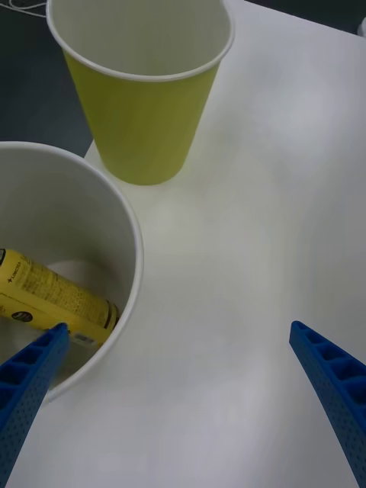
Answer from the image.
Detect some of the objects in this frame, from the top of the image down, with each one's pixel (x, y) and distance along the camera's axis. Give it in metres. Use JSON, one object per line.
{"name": "yellow-green paper cup", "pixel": [143, 72], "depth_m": 0.488}
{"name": "white paper cup", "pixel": [57, 210], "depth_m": 0.333}
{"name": "yellow tube", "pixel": [32, 293], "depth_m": 0.296}

